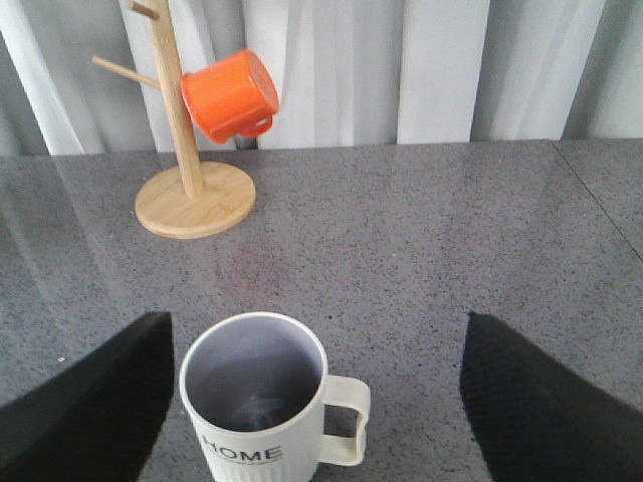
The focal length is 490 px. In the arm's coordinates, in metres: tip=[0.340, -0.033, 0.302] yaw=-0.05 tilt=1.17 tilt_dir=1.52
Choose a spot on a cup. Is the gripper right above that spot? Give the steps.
Cup: pixel (257, 386)
Going straight down, the gripper lands: below the image
Offset right in the image ≈ -0.053 m
Offset up in the image ≈ 0.120 m
Image right, in the arm's axes = (cos(yaw), sin(yaw)) = (cos(-0.05), sin(-0.05)) = (0.999, -0.050)
Image up, in the arm's axes = (-sin(yaw), cos(yaw)) = (0.050, 0.999)
Move = offset right * image right + offset up * image up = -0.053 * (0.999, -0.050) + 0.120 * (0.050, 0.999) = (-0.047, 0.123) m
Goal = tip + move = (0.340, -0.033) + (-0.047, 0.123) = (0.293, 0.090) m
Length of the move = sqrt((-0.047)^2 + 0.123^2) = 0.132 m
Lined up (within 0.02 m)? 0.132 >= 0.02, so no
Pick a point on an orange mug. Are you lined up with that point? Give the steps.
Orange mug: pixel (231, 99)
Going straight down, the gripper lands: below the image
Offset right in the image ≈ -0.085 m
Offset up in the image ≈ 0.349 m
Image right, in the arm's axes = (cos(yaw), sin(yaw)) = (cos(-0.05), sin(-0.05)) = (0.999, -0.050)
Image up, in the arm's axes = (-sin(yaw), cos(yaw)) = (0.050, 0.999)
Move = offset right * image right + offset up * image up = -0.085 * (0.999, -0.050) + 0.349 * (0.050, 0.999) = (-0.067, 0.353) m
Goal = tip + move = (0.340, -0.033) + (-0.067, 0.353) = (0.273, 0.320) m
Length of the move = sqrt((-0.067)^2 + 0.353^2) = 0.359 m
Lined up (within 0.02 m)? 0.359 >= 0.02, so no
